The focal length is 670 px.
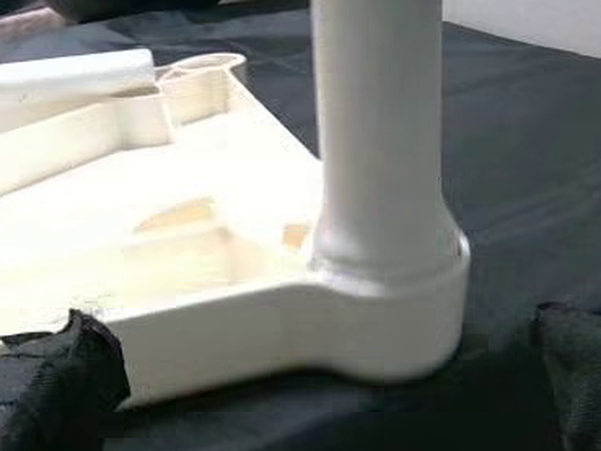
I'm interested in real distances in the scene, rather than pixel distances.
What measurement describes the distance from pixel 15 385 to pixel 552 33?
617 millimetres

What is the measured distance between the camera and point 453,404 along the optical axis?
0.192 m

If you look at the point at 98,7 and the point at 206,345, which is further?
the point at 98,7

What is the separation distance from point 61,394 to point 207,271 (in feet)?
0.501

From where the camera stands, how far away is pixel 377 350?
19.8cm

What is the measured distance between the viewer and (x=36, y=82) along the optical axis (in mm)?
396

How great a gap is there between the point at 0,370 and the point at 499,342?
16.2 centimetres

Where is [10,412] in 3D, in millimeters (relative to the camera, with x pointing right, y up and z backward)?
(-31, -20, -68)

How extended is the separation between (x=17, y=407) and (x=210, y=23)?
822 millimetres

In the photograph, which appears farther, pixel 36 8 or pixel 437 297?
pixel 36 8

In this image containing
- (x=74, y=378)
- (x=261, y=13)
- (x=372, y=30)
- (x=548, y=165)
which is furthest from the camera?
(x=261, y=13)

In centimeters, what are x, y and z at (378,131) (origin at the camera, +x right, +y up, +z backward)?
(2.1, 2.5, -17.9)

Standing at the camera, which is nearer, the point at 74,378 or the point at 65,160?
the point at 74,378

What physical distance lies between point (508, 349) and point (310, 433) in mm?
68

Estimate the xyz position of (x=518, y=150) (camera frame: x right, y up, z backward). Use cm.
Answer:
(11.9, 4.1, -36.8)

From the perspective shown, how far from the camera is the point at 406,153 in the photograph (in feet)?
0.599

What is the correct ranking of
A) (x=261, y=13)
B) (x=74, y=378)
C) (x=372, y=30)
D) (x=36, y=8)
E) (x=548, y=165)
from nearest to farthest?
(x=74, y=378) → (x=372, y=30) → (x=548, y=165) → (x=261, y=13) → (x=36, y=8)

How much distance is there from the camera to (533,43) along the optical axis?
24.46 inches

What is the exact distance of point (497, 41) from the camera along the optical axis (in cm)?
63.3

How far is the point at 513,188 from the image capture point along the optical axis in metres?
0.320

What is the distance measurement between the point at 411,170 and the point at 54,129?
0.258m

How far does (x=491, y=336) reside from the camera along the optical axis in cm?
20.9

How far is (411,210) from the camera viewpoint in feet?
0.622
